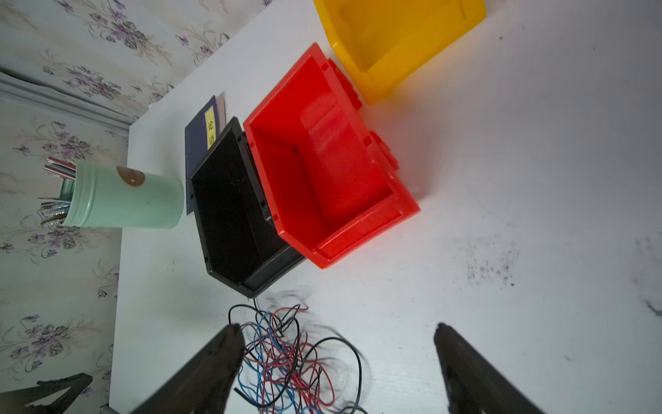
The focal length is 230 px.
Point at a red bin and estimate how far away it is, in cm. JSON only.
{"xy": [339, 196], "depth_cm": 28.2}
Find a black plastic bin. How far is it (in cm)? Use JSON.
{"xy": [249, 256], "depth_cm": 32.9}
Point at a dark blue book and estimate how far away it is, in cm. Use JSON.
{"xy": [203, 130], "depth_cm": 45.2}
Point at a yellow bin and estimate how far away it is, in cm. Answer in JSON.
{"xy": [384, 36], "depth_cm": 27.3}
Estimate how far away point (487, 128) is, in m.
0.21
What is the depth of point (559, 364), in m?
0.17
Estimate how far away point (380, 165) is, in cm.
18.4
